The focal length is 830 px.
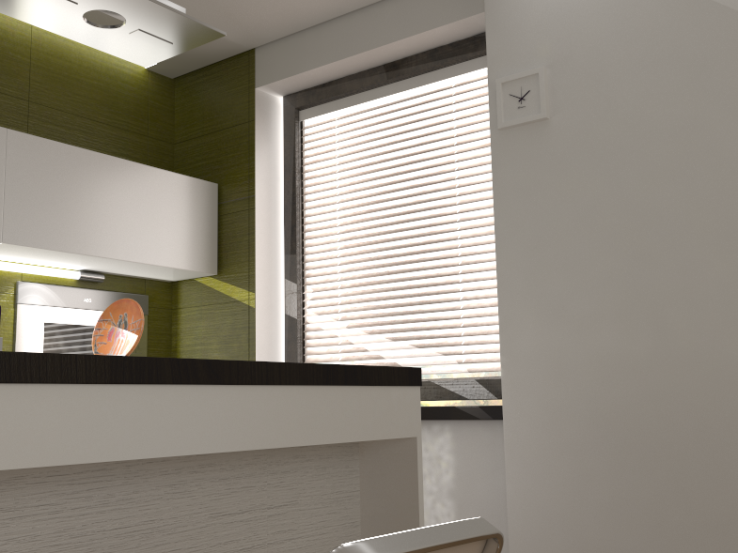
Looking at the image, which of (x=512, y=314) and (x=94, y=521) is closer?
(x=94, y=521)

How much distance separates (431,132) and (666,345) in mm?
1398

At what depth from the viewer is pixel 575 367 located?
2.66m

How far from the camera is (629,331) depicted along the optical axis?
2571mm

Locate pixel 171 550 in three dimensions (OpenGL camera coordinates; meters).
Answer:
(-0.45, -0.62, -1.87)

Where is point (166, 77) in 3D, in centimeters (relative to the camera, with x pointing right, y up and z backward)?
(-101, 100, -414)

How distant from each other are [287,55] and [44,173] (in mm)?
1205

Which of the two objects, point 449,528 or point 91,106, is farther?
point 91,106

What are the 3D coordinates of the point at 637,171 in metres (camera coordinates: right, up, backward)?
(0.83, 0.33, -2.61)

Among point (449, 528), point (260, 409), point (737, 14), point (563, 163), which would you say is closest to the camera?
point (449, 528)

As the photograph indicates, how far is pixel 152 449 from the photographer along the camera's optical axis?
5.27ft

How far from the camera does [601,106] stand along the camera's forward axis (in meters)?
2.70

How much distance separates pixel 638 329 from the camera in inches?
101

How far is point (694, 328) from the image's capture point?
2.46m

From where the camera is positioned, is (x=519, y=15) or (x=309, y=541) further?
(x=519, y=15)

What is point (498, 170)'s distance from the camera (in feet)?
9.53

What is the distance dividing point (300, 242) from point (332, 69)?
0.78 metres

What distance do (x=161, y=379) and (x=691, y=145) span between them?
1.74 meters

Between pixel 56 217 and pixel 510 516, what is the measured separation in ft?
6.54

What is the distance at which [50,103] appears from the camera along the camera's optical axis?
3.59 metres

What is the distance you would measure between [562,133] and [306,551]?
1555mm

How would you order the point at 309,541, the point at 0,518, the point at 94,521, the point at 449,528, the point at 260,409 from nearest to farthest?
1. the point at 449,528
2. the point at 0,518
3. the point at 94,521
4. the point at 260,409
5. the point at 309,541

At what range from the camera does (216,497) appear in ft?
6.55
